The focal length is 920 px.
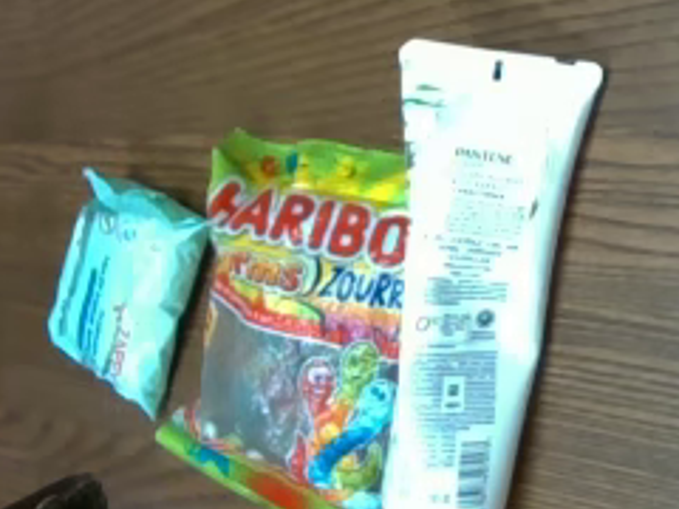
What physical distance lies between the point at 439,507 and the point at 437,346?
0.06 metres

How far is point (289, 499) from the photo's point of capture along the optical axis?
450 mm

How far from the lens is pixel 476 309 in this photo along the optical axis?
1.150ft

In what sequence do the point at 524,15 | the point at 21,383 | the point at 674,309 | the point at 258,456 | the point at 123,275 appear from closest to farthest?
1. the point at 674,309
2. the point at 524,15
3. the point at 258,456
4. the point at 123,275
5. the point at 21,383

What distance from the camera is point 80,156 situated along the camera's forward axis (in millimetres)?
568

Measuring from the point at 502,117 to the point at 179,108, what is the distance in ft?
0.72

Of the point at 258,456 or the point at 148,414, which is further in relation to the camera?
the point at 148,414

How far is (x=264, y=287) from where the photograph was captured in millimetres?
417

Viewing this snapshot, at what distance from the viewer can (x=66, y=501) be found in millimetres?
97

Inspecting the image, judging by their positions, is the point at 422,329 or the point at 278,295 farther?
the point at 278,295

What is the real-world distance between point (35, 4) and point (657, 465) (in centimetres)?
44.9

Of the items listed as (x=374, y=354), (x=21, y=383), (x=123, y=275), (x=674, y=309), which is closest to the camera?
(x=674, y=309)

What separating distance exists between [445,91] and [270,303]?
0.13 meters

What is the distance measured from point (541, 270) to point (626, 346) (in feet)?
0.15

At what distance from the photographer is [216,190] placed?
0.45 m

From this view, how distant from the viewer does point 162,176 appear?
0.52 meters

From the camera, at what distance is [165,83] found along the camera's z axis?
515 mm

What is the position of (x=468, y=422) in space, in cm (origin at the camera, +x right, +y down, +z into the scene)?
(5.0, 6.4, 35.3)

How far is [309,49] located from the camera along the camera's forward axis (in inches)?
17.51

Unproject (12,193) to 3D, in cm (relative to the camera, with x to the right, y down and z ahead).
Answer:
(-19.2, -3.9, 61.5)

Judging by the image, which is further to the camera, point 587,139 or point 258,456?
point 258,456

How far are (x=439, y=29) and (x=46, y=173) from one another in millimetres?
292

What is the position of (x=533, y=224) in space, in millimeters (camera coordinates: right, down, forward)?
(74, -11, 346)
